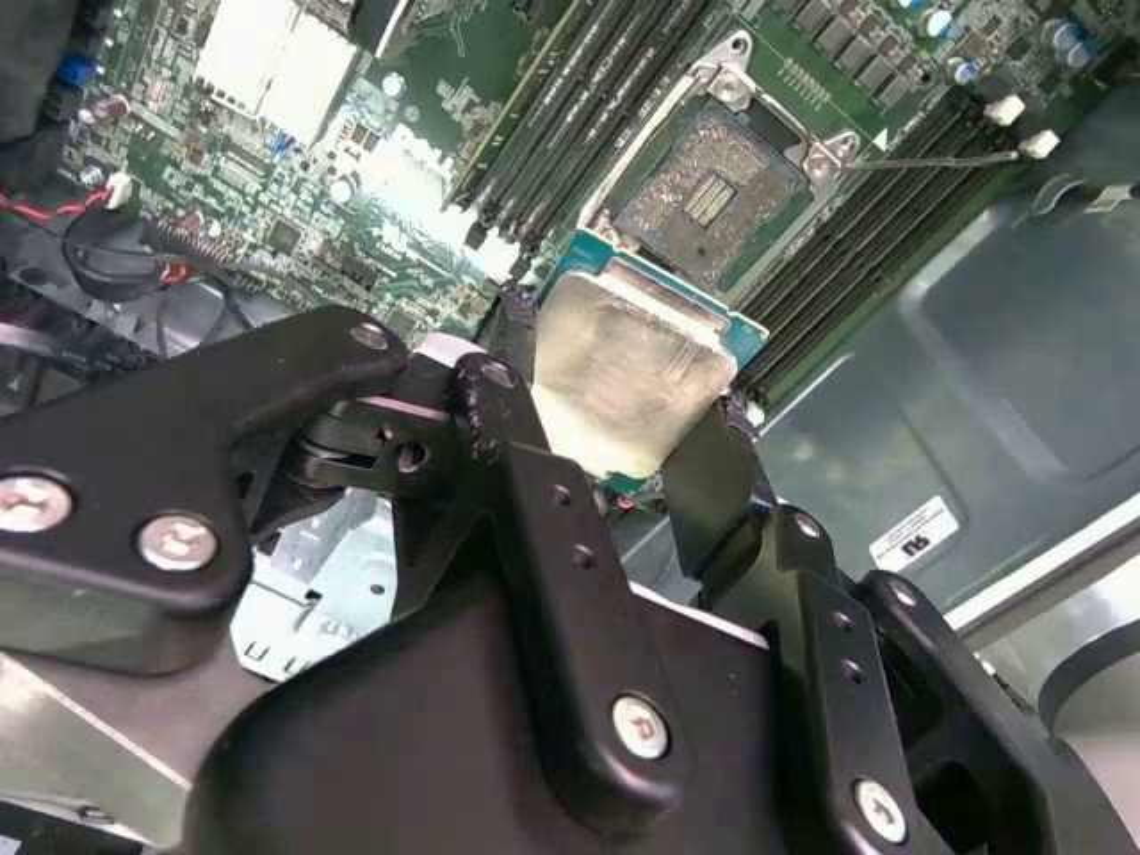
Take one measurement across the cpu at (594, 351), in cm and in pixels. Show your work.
Physical size ≈ 4.1 cm
Endpoints: (537, 317), (701, 415)
Size in pixels = √((701 − 537)² + (415 − 317)²) = 191 px
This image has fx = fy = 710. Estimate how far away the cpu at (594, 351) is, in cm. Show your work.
Depth = focal length × physical size / size in pixels = 710 × 4.1 / 191 = 15.2 cm
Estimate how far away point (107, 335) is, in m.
0.260
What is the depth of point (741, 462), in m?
0.134
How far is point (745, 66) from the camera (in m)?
0.249
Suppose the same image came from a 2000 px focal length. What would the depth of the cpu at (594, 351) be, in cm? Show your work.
Depth = focal length × physical size / size in pixels = 2000 × 4.1 / 191 = 42.9 cm
